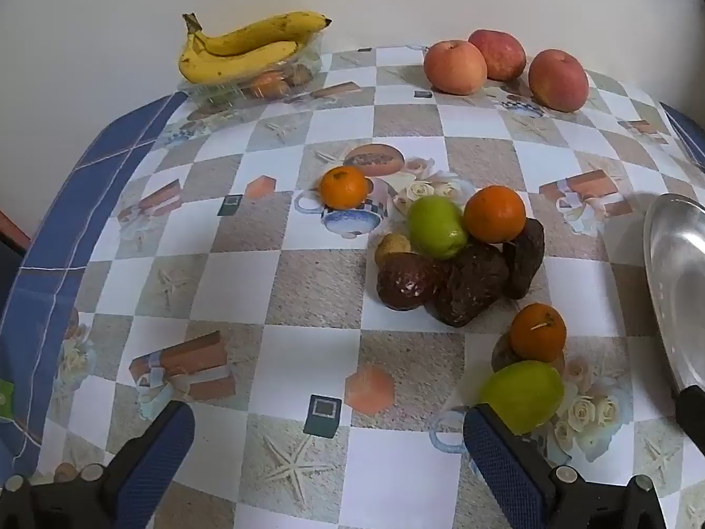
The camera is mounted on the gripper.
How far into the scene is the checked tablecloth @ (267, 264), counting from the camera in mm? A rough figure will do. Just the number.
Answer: 248
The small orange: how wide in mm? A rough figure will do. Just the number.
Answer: 37
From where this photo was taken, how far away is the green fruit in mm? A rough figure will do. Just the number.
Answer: 141
